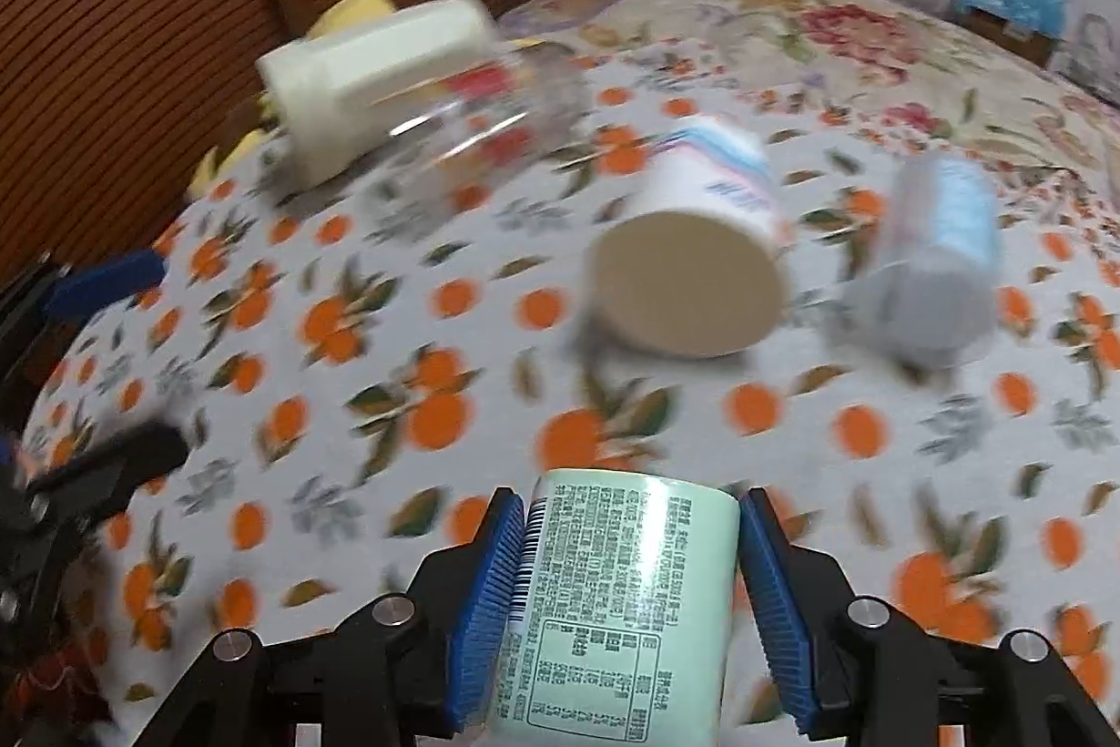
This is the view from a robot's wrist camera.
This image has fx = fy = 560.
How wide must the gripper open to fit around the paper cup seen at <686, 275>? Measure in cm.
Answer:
6.0
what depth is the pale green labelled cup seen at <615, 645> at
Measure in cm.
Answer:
8.9
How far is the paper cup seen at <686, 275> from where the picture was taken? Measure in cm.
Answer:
18.6
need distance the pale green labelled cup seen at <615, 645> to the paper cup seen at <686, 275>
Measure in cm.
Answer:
12.7
